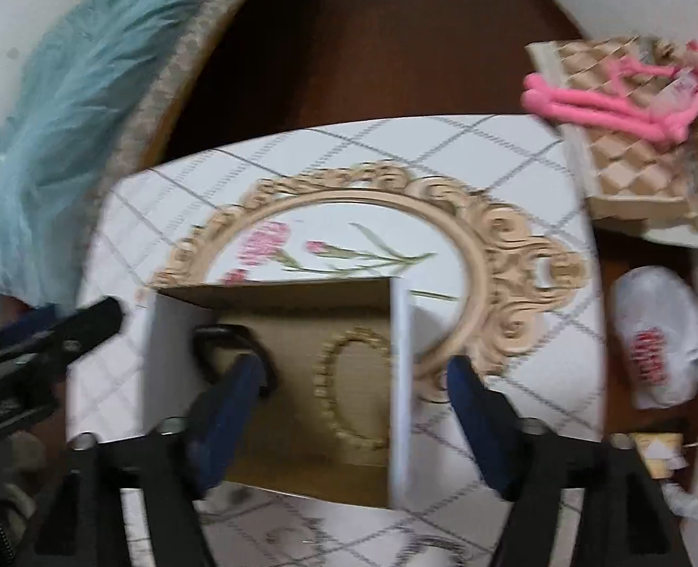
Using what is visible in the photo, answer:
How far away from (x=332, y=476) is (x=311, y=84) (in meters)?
1.095

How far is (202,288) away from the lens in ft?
0.664

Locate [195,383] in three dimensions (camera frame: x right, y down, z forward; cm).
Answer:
(-12.6, 8.2, 24.0)

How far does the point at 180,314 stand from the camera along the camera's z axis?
23.1 cm

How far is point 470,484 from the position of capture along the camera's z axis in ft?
0.600

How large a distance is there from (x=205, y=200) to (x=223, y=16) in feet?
2.238

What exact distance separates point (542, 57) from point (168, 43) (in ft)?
2.653

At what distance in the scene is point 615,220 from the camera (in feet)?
1.389

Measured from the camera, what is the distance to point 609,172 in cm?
41.3

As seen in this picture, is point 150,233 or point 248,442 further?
point 150,233

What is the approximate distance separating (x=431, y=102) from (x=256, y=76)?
691mm

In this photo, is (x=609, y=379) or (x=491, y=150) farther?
(x=609, y=379)

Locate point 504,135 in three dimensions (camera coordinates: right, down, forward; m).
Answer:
(0.134, -0.127, 0.241)

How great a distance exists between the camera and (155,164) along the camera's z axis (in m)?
0.535

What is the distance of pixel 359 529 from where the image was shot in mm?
192

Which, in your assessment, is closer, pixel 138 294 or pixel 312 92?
pixel 138 294

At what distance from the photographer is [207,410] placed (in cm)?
8.4
